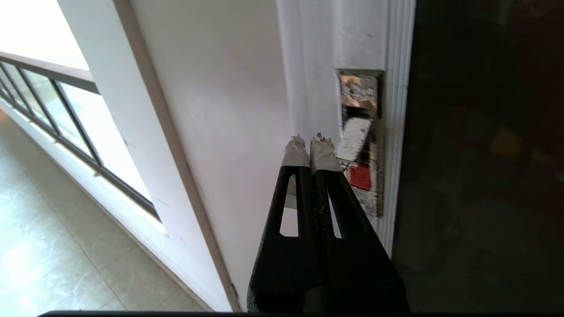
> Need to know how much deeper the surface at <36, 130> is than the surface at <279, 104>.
2.78 meters
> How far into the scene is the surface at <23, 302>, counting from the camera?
1.87 meters
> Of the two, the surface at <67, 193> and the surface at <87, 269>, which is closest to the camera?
The surface at <87, 269>
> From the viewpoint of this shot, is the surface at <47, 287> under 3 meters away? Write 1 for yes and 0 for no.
1
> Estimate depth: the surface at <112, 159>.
1.79 meters
